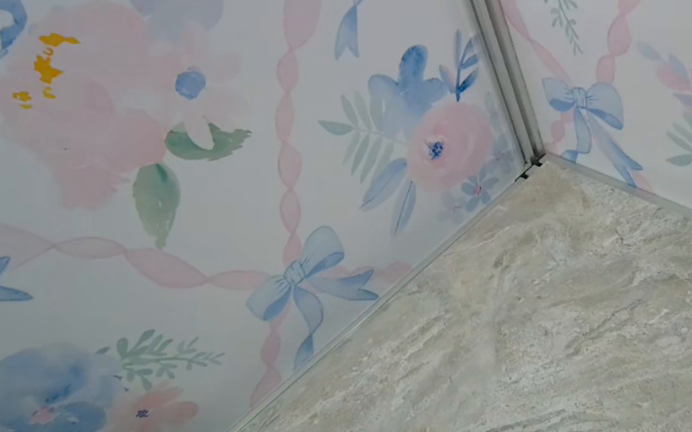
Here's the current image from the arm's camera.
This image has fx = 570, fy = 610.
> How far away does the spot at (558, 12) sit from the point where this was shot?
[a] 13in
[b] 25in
[b] 25in
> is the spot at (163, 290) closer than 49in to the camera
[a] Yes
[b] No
[a] Yes
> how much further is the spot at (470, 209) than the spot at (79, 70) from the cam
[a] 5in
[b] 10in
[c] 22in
[b] 10in
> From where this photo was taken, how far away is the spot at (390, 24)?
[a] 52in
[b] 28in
[b] 28in
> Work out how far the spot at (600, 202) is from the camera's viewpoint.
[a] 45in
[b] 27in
[b] 27in
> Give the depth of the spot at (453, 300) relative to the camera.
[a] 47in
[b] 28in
[b] 28in
